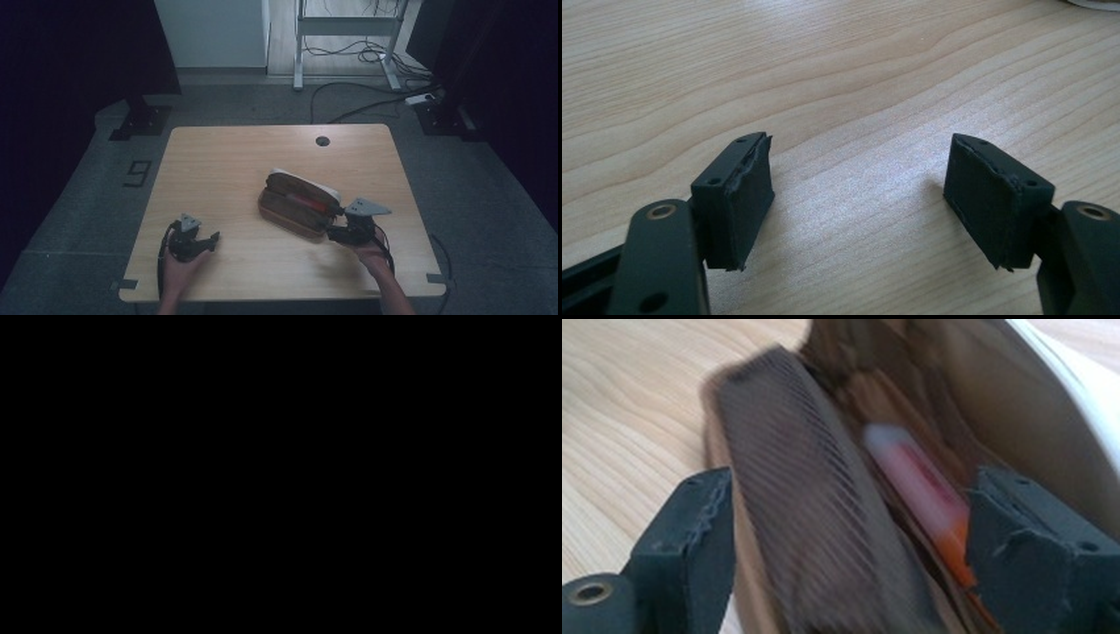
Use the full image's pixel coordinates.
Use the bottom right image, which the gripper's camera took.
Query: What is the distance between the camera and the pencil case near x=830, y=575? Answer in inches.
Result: 6.1
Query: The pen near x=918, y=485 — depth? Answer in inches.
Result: 8.7
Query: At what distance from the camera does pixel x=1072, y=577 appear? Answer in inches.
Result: 2.8
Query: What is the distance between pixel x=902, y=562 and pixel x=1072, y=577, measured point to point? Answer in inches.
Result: 3.3
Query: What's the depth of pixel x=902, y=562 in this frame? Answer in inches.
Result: 6.1
